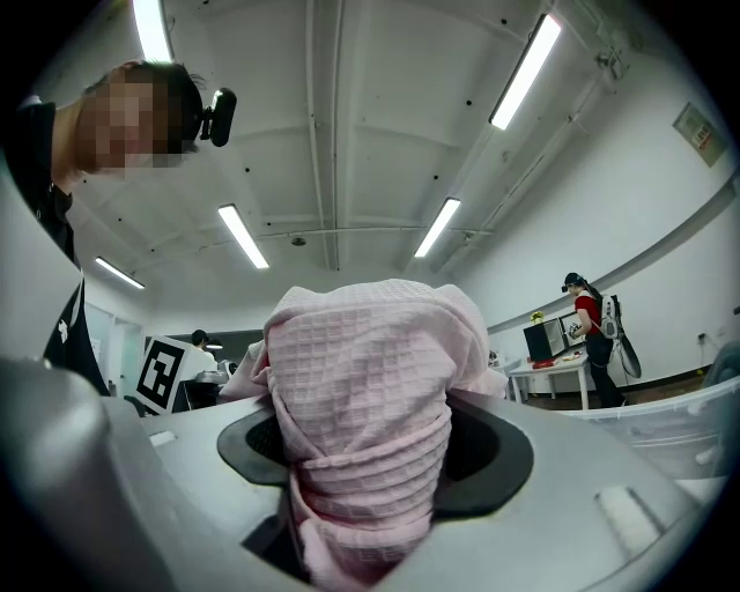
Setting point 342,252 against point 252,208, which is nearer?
point 252,208

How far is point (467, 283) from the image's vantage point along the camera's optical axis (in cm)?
339.6

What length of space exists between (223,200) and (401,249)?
10.259 ft

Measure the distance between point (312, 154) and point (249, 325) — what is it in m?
2.925

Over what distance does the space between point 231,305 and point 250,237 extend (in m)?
1.976

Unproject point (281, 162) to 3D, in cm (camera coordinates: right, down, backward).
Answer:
(-104.8, -159.4, -158.4)

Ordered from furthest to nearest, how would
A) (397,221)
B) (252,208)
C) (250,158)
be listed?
(397,221), (252,208), (250,158)

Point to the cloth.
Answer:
(364, 405)

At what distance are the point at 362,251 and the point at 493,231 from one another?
7.963ft

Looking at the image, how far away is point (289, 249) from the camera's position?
297.5 cm

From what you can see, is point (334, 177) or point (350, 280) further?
point (350, 280)

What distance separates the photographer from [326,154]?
61.83 inches

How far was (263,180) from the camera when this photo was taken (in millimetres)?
1729

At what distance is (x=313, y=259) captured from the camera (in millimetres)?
3387

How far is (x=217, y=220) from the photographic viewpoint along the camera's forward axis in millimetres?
2025

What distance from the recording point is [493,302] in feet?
9.157

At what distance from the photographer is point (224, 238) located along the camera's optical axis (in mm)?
2382

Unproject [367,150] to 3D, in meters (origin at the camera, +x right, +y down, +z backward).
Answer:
(-0.055, -1.673, -1.612)
